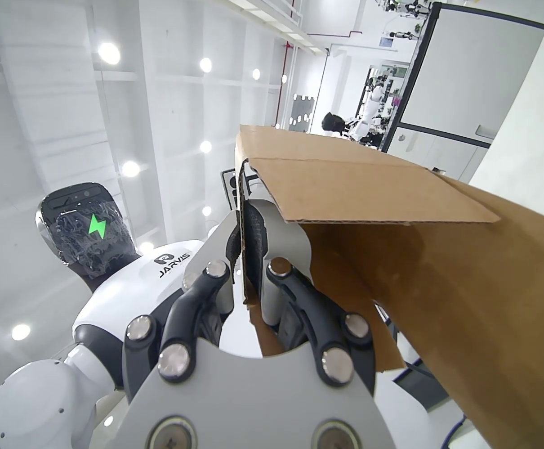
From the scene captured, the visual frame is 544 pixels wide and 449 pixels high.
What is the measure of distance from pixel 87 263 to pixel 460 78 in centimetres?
110.8

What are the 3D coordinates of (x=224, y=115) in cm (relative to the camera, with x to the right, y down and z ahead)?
(-113.3, -249.6, 484.9)

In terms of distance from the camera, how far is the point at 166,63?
3.280 meters

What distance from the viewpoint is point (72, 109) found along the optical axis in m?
2.348

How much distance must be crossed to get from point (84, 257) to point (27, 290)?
365.2cm

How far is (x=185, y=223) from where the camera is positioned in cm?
477.1

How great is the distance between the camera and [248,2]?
3.938 meters

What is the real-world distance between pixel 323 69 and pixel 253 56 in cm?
233.3

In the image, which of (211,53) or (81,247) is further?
(211,53)

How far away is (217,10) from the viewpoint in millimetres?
3831

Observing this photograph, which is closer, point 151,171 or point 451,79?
point 451,79

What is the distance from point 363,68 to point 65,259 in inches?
304.86

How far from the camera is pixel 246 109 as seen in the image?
5.445 meters

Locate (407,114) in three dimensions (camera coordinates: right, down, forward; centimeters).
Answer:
(46.3, -37.7, 72.7)

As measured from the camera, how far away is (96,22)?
7.952 feet

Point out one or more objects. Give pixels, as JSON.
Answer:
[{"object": "carton", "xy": [386, 196]}]

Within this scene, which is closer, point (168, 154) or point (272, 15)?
point (168, 154)

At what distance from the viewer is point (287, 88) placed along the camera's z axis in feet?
21.500
